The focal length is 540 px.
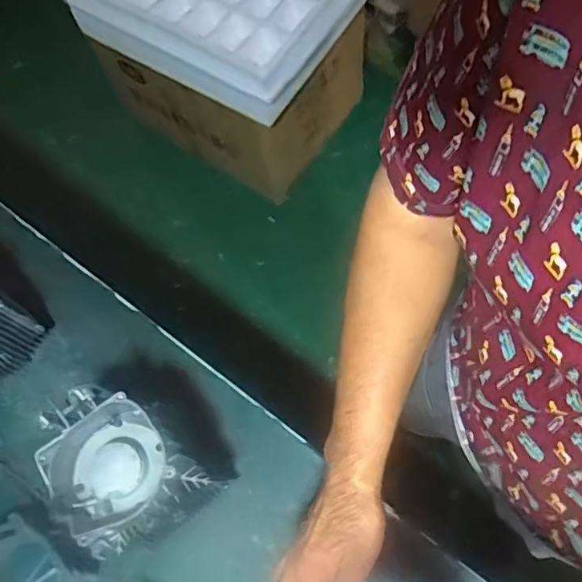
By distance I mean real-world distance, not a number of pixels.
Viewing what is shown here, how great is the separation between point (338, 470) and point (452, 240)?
0.688ft

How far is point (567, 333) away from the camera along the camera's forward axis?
236 mm

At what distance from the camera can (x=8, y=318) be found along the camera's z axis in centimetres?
71.1

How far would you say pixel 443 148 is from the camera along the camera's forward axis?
32.6 cm

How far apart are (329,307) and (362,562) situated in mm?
1163

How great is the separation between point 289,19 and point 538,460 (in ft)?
3.562

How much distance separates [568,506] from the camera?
0.317 meters

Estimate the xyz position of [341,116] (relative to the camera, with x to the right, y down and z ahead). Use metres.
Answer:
(0.181, -0.567, 1.869)

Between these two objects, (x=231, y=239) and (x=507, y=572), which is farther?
(x=231, y=239)

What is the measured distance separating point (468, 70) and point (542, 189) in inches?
3.36

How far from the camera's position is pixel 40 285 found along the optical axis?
2.845 feet

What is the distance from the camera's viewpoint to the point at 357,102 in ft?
6.303

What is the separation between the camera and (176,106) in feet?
5.380

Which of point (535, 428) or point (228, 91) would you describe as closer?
point (535, 428)

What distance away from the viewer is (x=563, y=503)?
12.58 inches

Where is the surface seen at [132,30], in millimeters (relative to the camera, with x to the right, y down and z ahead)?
(-314, -523, 1223)

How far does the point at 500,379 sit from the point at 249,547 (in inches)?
18.86

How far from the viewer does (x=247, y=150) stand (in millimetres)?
1718

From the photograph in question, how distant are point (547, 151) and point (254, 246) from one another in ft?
4.729

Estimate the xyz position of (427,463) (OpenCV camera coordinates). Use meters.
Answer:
(0.368, 0.464, 1.380)

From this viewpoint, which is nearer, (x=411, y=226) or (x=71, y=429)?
(x=411, y=226)

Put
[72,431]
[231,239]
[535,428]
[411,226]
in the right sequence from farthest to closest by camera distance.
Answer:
[231,239], [72,431], [411,226], [535,428]

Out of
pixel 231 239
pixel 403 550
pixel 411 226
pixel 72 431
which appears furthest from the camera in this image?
pixel 231 239
